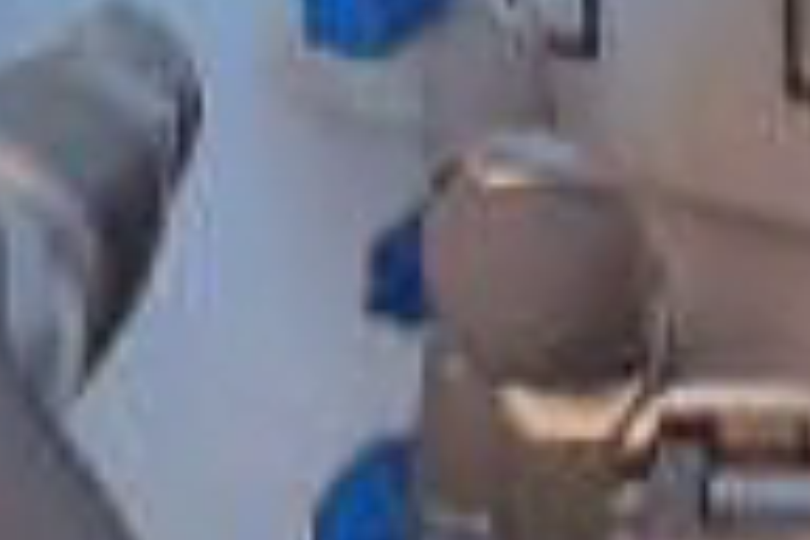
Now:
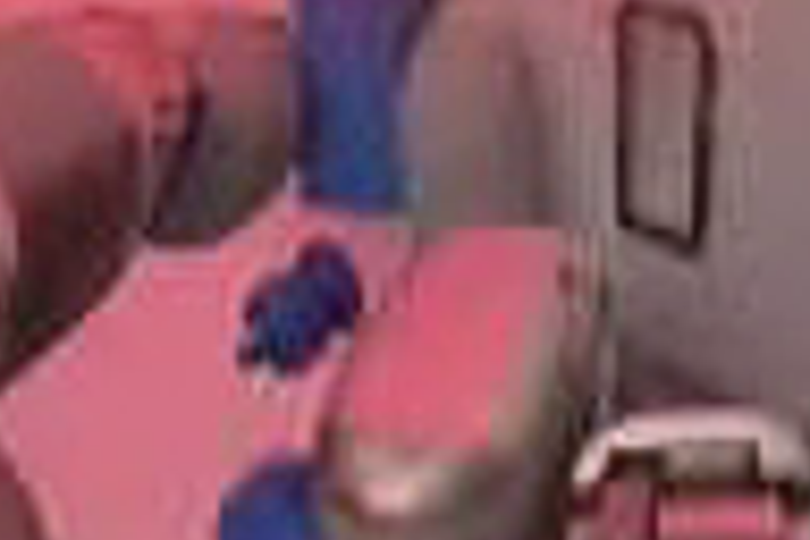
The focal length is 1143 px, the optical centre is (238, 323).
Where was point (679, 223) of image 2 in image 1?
out of view
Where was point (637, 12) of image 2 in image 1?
out of view
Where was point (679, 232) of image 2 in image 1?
out of view
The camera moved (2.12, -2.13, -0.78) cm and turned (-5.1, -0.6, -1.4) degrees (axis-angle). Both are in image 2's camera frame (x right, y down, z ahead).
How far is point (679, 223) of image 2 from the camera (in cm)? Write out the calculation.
Same point in image 1: out of view, so can't triangulate
Estimated depth ≈ 12.2 cm
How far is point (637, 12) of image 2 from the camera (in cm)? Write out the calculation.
Same point in image 1: out of view, so can't triangulate
Estimated depth ≈ 11.5 cm
